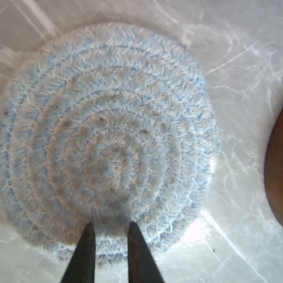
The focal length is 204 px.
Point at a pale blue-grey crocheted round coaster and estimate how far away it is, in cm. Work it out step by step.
Position in the image: (104, 129)
Edge pixels: (77, 27), (124, 258)
Apparent size = √((124 - 77)² + (258 - 27)²) = 236 px
Real size ≈ 10.7 cm
Depth = focal length × real size / apparent size = 204 × 10.7 / 236 = 9.2 cm
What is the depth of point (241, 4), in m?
0.091
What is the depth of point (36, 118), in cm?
8.9
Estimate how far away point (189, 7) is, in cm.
8.9
